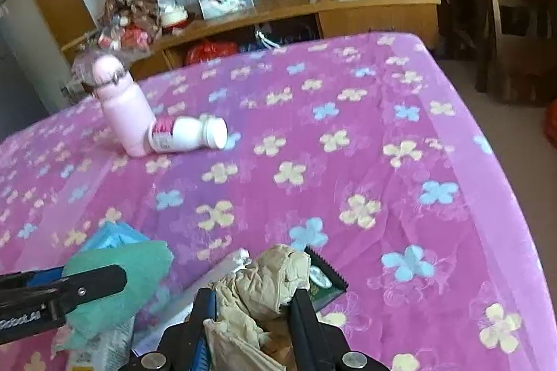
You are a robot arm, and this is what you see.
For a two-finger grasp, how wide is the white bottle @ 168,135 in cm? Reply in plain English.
The estimated width of the white bottle @ 168,135 is 4.8 cm.
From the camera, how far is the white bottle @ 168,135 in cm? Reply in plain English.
Along the camera's viewing axis, the white bottle @ 168,135 is 42.9 cm out.
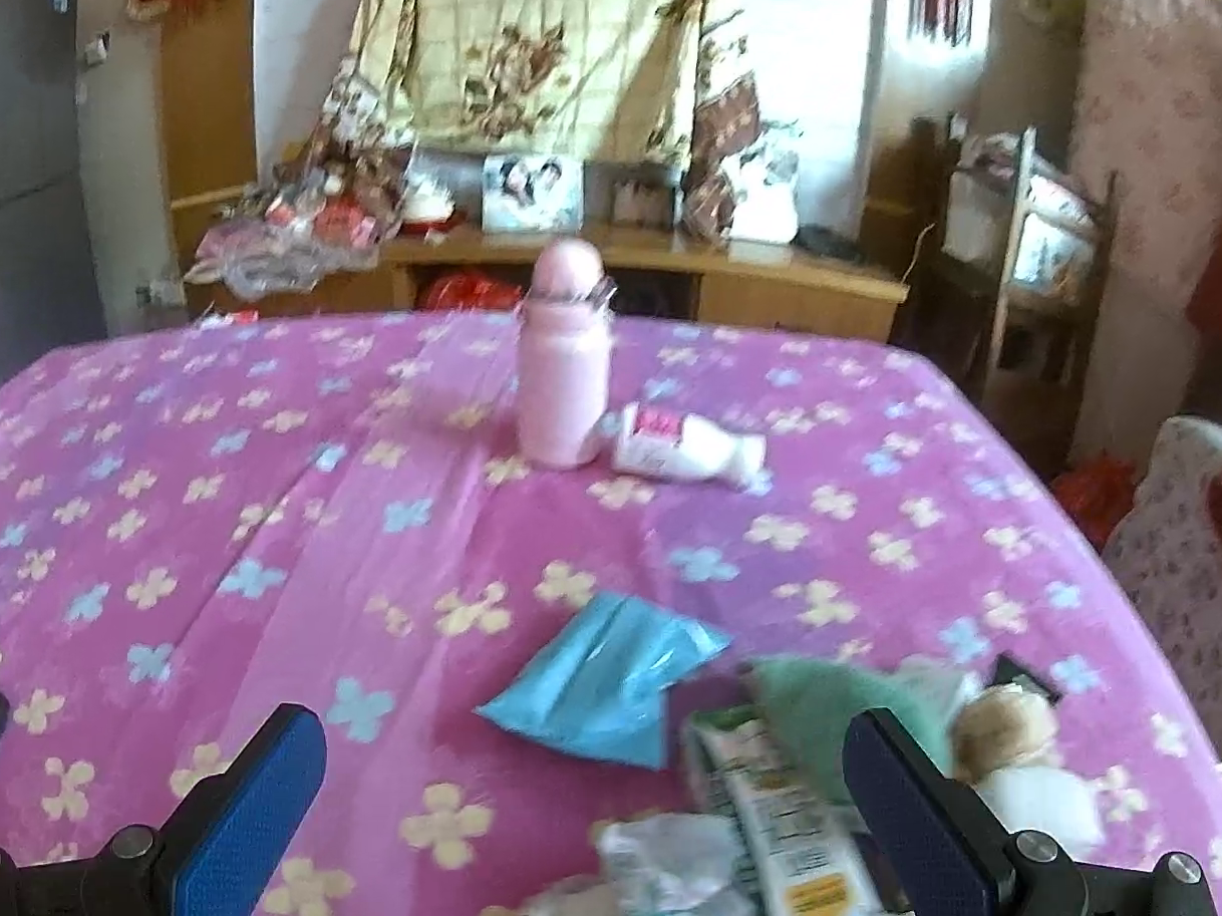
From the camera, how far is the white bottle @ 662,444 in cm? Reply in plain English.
Along the camera's viewing axis, the white bottle @ 662,444 is 44.0 cm out.
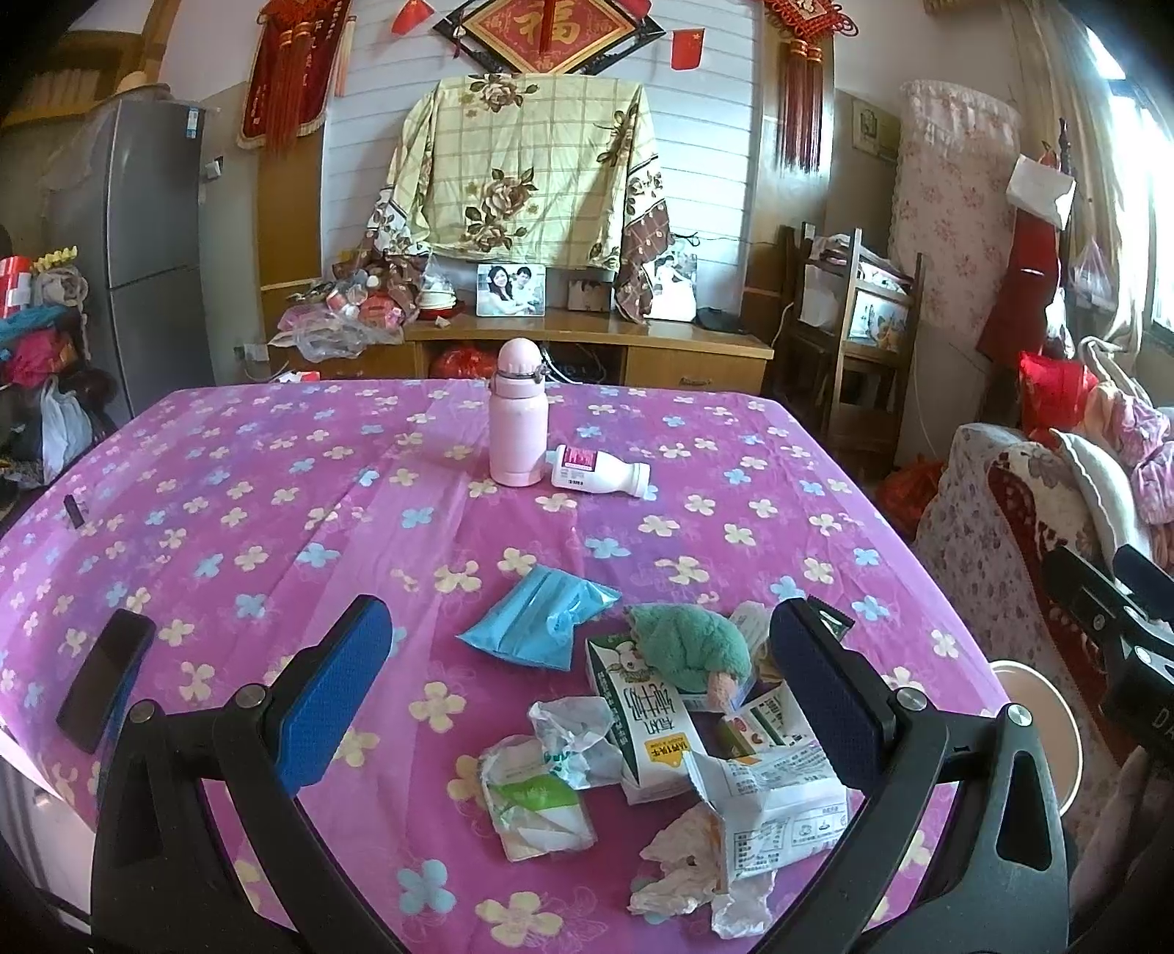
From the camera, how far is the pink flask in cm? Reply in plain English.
Along the camera's viewing axis, the pink flask is 48.2 cm out.
